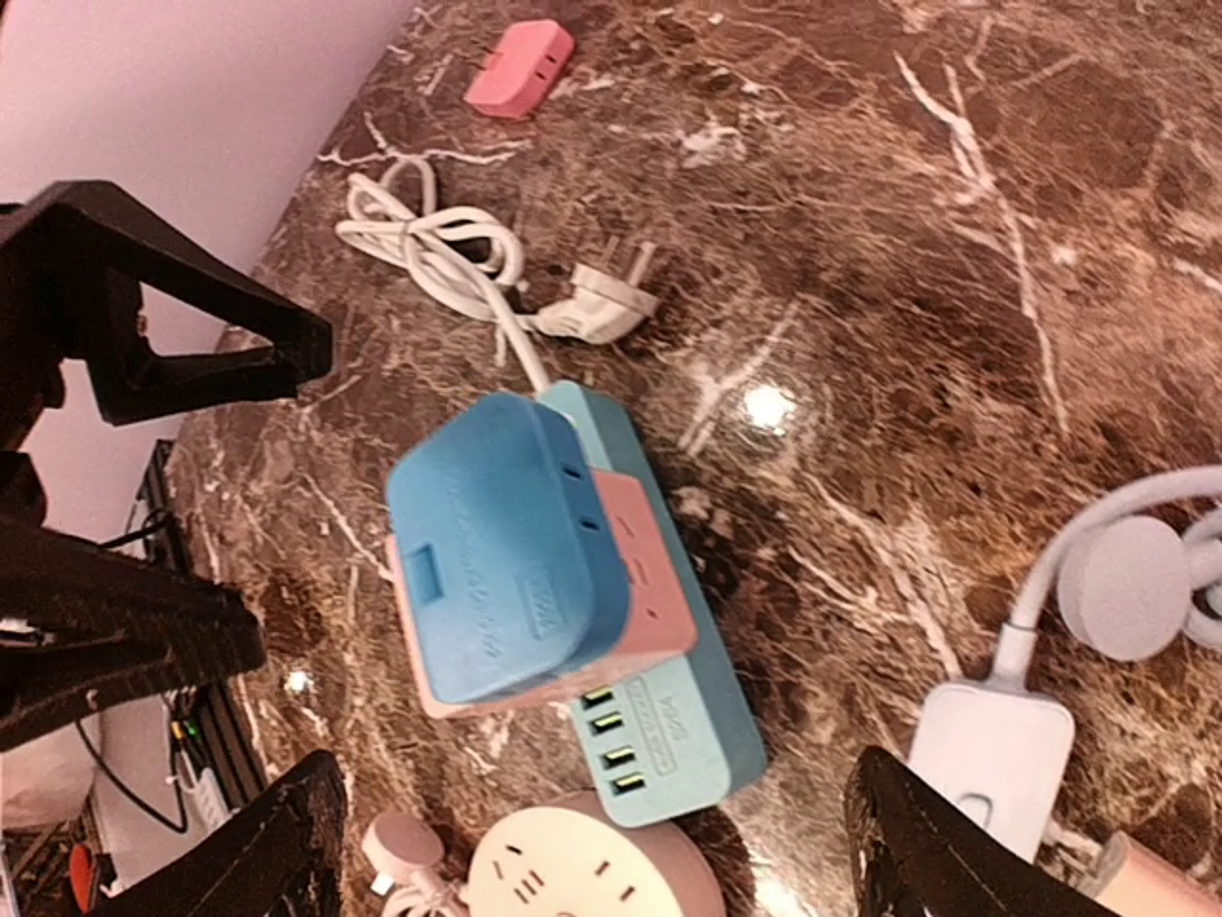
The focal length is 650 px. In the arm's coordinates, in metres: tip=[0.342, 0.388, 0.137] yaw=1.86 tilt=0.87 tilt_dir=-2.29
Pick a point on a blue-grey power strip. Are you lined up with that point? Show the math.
Blue-grey power strip: at (673, 744)
Going straight down, the gripper lands at: (806, 701)
Gap right in the image ≈ -0.036 m
Gap up in the image ≈ -0.011 m
Image right, in the arm's axes = (cos(yaw), sin(yaw)) = (cos(1.86), sin(1.86)) = (-0.285, 0.958)
Image up, in the arm's axes = (-sin(yaw), cos(yaw)) = (-0.958, -0.285)
Move = gap right * image right + gap up * image up = -0.036 * (-0.285, 0.958) + (-0.011) * (-0.958, -0.285) = (0.021, -0.031) m
Target = tip + move = (0.342, 0.388) + (0.021, -0.031) = (0.363, 0.357) m
Length of the move = sqrt(0.021^2 + (-0.031)^2) = 0.037 m
Lined up (within 0.02 m)? 0.037 >= 0.02, so no
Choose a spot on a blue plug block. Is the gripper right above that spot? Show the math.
Blue plug block: at (516, 574)
Going straight down, the gripper lands at: (806, 701)
Gap right in the image ≈ -0.032 m
Gap up in the image ≈ 0.038 m
Image right, in the arm's axes = (cos(yaw), sin(yaw)) = (cos(1.86), sin(1.86)) = (-0.285, 0.958)
Image up, in the arm's axes = (-sin(yaw), cos(yaw)) = (-0.958, -0.285)
Move = gap right * image right + gap up * image up = -0.032 * (-0.285, 0.958) + 0.038 * (-0.958, -0.285) = (-0.027, -0.041) m
Target = tip + move = (0.342, 0.388) + (-0.027, -0.041) = (0.315, 0.347) m
Length of the move = sqrt((-0.027)^2 + (-0.041)^2) = 0.049 m
Lined up (within 0.02 m)? 0.049 >= 0.02, so no
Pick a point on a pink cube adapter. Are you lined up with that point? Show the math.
Pink cube adapter: at (520, 75)
Going straight down, the gripper lands at: (806, 701)
Gap right in the image ≈ -0.121 m
Gap up in the image ≈ 0.323 m
Image right, in the arm's axes = (cos(yaw), sin(yaw)) = (cos(1.86), sin(1.86)) = (-0.285, 0.958)
Image up, in the arm's axes = (-sin(yaw), cos(yaw)) = (-0.958, -0.285)
Move = gap right * image right + gap up * image up = -0.121 * (-0.285, 0.958) + 0.323 * (-0.958, -0.285) = (-0.275, -0.208) m
Target = tip + move = (0.342, 0.388) + (-0.275, -0.208) = (0.067, 0.180) m
Length of the move = sqrt((-0.275)^2 + (-0.208)^2) = 0.345 m
Lined up (within 0.02 m)? 0.345 >= 0.02, so no
